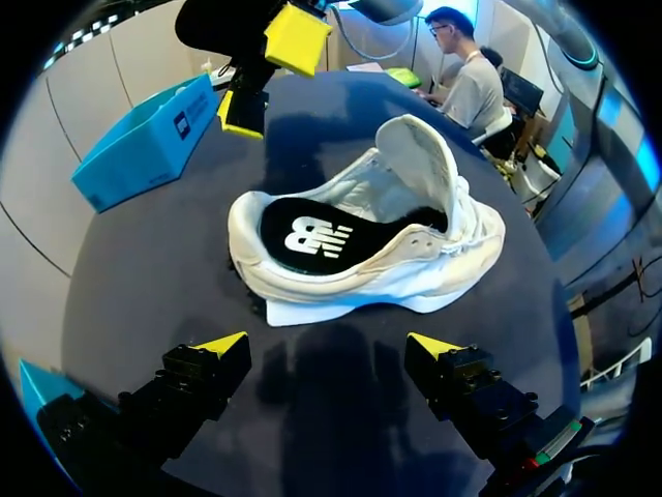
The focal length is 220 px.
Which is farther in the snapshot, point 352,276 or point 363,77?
point 363,77

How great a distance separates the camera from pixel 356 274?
133 mm

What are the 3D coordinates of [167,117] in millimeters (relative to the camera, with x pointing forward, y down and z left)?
(259, -250, 298)

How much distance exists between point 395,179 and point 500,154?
2.56 meters

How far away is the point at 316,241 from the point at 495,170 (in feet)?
1.43

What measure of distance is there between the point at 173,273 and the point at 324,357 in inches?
8.41

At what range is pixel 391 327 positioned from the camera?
200 mm

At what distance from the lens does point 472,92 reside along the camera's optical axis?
0.55 meters

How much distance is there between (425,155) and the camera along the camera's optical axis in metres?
0.12

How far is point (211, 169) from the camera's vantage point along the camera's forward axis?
335 millimetres

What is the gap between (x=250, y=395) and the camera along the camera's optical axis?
0.546 ft

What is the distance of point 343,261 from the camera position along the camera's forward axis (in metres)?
0.16

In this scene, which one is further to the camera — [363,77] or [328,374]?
[363,77]

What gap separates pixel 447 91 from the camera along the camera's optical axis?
1.22m

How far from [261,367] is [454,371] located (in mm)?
174

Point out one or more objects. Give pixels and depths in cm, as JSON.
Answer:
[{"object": "sneaker", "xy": [363, 243], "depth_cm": 17.7}, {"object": "black insole", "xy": [310, 233], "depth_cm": 16.2}]

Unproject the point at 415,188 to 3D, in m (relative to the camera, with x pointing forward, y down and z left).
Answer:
(0.160, -0.052, -0.069)

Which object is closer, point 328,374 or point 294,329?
point 328,374
